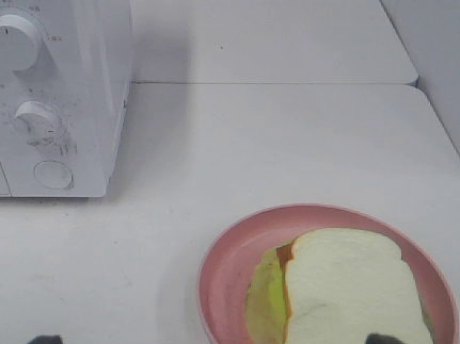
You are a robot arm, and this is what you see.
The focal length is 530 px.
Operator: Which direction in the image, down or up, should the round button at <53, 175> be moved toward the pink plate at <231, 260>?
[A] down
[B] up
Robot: [A]
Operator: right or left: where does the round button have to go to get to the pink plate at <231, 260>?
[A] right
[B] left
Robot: [A]
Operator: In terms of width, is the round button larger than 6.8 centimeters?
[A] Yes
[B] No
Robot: [B]
